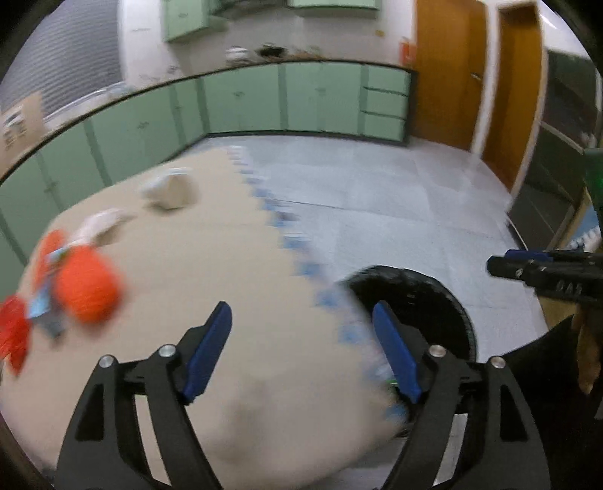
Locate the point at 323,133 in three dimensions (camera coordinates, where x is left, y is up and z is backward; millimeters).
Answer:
(-190, 1077, -2020)

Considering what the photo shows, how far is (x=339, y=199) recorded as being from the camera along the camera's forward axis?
1.228 metres

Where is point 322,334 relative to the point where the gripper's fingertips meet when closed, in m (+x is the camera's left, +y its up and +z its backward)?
(-0.014, -0.028, -0.028)

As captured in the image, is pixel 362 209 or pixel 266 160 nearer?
pixel 362 209

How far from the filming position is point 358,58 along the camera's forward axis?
1774 mm

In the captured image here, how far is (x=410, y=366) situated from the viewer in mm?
66

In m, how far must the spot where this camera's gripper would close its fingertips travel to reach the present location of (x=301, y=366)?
0.047

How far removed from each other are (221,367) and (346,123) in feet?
7.153

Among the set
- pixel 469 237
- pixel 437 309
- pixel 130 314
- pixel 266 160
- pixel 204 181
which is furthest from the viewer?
pixel 266 160

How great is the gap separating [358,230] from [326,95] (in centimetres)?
145.5

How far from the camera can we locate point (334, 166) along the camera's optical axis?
1536 millimetres

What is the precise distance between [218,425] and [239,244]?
16.7cm

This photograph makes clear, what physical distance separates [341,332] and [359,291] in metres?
0.313

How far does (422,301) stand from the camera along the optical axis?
449mm

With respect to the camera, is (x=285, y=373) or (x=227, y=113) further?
(x=227, y=113)

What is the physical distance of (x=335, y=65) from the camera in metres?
1.518

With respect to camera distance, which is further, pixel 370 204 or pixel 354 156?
pixel 354 156

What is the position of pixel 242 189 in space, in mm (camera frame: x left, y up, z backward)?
(83, 79, -302)

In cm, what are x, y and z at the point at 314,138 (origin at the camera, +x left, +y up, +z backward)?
(-10.6, 101.9, -200.9)

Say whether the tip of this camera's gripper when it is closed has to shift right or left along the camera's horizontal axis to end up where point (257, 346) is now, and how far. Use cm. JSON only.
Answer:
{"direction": "left", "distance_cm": 3.3}

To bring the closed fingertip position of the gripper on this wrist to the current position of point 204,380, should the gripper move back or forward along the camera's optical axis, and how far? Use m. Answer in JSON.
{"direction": "back", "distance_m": 0.061}

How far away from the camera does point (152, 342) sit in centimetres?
14.9

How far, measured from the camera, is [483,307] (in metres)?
0.698

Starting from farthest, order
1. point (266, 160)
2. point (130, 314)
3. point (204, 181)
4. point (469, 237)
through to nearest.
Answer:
point (266, 160), point (469, 237), point (204, 181), point (130, 314)

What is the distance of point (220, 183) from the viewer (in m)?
0.319

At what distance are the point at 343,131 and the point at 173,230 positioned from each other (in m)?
2.079

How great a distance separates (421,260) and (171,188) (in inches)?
36.65
